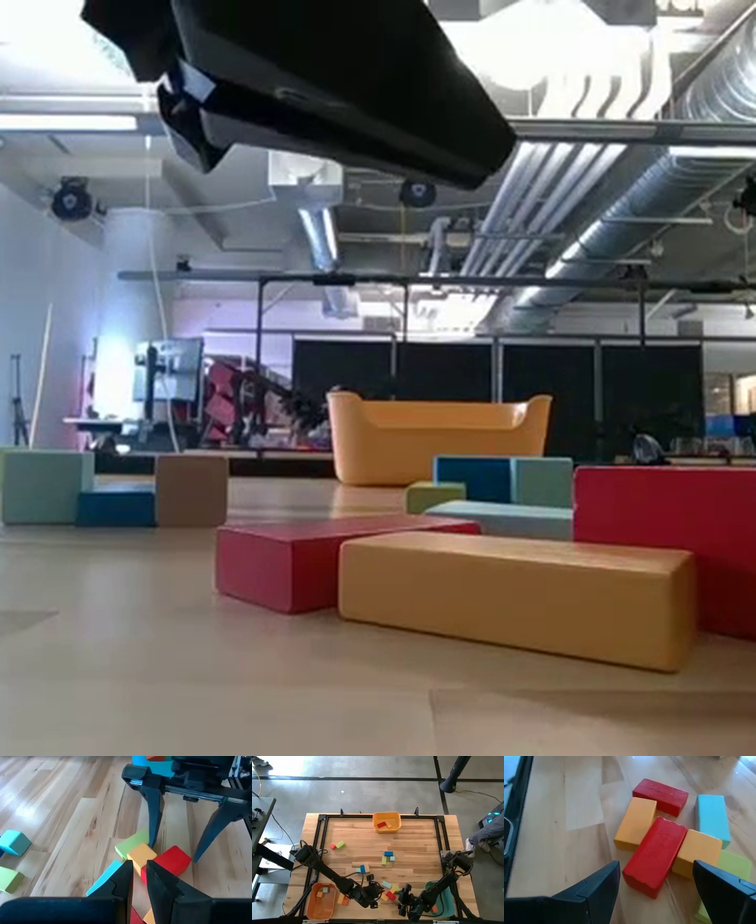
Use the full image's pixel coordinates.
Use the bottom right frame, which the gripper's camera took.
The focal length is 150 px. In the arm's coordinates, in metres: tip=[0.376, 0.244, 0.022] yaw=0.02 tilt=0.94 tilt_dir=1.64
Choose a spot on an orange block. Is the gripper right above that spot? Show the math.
Orange block: at (635, 822)
Spot straight below the gripper: (659, 868)
Gap right in the picture ≈ -0.020 m
Gap up in the picture ≈ 0.053 m
Picture right, in the arm's axes = (cos(yaw), sin(yaw)) = (cos(0.02), sin(0.02)) = (1.000, 0.020)
Picture up, in the arm's axes = (-sin(yaw), cos(yaw)) = (-0.020, 1.000)
Move = gap right × picture right + gap up × picture up = -0.020 × (1.000, 0.020) + 0.053 × (-0.020, 1.000) = (-0.021, 0.053) m
Target = tip + move = (0.376, 0.244) + (-0.021, 0.053) = (0.355, 0.297) m
Distance to move = √((-0.021)² + 0.053²) = 0.057 m
Lined up (within 0.02 m)? 0.057 ≥ 0.02, so no
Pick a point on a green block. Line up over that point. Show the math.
Green block: at (733, 868)
Spot straight below the gripper: (659, 868)
Gap right in the picture ≈ 0.062 m
Gap up in the picture ≈ 0.005 m
Picture right, in the arm's axes = (cos(yaw), sin(yaw)) = (cos(0.02), sin(0.02)) = (1.000, 0.020)
Picture up, in the arm's axes = (-sin(yaw), cos(yaw)) = (-0.020, 1.000)
Move = gap right × picture right + gap up × picture up = 0.062 × (1.000, 0.020) + 0.005 × (-0.020, 1.000) = (0.062, 0.006) m
Target = tip + move = (0.376, 0.244) + (0.062, 0.006) = (0.438, 0.250) m
Distance to move = √(0.062² + 0.006²) = 0.062 m
Lined up before the move (within 0.02 m)? 0.062 ≥ 0.02, so no
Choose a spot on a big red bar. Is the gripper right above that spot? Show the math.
Big red bar: at (654, 855)
Spot straight below the gripper: (659, 868)
Gap right in the picture ≈ -0.003 m
Gap up in the picture ≈ 0.010 m
Picture right, in the arm's axes = (cos(yaw), sin(yaw)) = (cos(0.02), sin(0.02)) = (1.000, 0.020)
Picture up, in the arm's axes = (-sin(yaw), cos(yaw)) = (-0.020, 1.000)
Move = gap right × picture right + gap up × picture up = -0.003 × (1.000, 0.020) + 0.010 × (-0.020, 1.000) = (-0.003, 0.010) m
Target = tip + move = (0.376, 0.244) + (-0.003, 0.010) = (0.373, 0.254) m
Distance to move = √((-0.003)² + 0.010²) = 0.010 m
Lined up (within 0.02 m)? 0.010 < 0.02, so yes
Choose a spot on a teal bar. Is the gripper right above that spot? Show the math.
Teal bar: at (712, 818)
Spot straight below the gripper: (659, 868)
Gap right in the picture ≈ 0.056 m
Gap up in the picture ≈ 0.057 m
Picture right, in the arm's axes = (cos(yaw), sin(yaw)) = (cos(0.02), sin(0.02)) = (1.000, 0.020)
Picture up, in the arm's axes = (-sin(yaw), cos(yaw)) = (-0.020, 1.000)
Move = gap right × picture right + gap up × picture up = 0.056 × (1.000, 0.020) + 0.057 × (-0.020, 1.000) = (0.055, 0.058) m
Target = tip + move = (0.376, 0.244) + (0.055, 0.058) = (0.431, 0.302) m
Distance to move = √(0.055² + 0.058²) = 0.080 m
Lined up (within 0.02 m)? 0.080 ≥ 0.02, so no
